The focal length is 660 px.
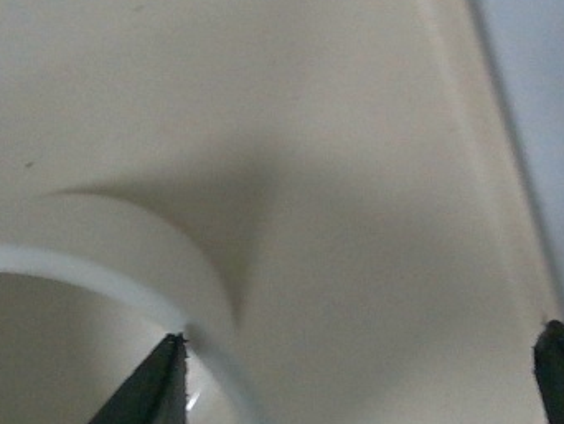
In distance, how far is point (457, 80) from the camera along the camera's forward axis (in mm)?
197

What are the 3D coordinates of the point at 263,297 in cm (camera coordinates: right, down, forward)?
(-0.6, 2.6, 19.8)

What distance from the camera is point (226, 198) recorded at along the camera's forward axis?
0.193 meters

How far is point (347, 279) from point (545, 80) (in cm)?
8.8

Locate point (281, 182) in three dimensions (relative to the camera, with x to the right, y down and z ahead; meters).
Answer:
(0.000, -0.009, 0.195)

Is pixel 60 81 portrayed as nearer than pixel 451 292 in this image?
Yes

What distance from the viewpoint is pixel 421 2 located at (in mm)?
194

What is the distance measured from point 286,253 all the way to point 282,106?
44mm

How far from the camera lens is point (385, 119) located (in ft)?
0.647

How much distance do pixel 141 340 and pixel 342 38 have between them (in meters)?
0.105

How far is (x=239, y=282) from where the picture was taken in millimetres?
197

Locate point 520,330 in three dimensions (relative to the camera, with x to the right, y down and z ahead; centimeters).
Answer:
(7.7, 3.8, 21.3)

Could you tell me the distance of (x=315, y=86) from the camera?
19.3 centimetres

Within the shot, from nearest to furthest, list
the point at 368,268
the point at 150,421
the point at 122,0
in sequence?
the point at 150,421
the point at 122,0
the point at 368,268

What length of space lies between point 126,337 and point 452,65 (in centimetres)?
12.5

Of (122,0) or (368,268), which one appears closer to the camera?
(122,0)

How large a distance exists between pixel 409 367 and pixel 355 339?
0.021 m

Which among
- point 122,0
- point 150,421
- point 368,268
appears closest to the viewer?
point 150,421

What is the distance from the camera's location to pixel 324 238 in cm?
19.9

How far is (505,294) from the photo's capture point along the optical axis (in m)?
0.210

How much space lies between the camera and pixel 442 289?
0.679ft

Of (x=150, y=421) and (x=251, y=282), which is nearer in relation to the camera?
(x=150, y=421)

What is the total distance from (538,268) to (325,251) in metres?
0.067
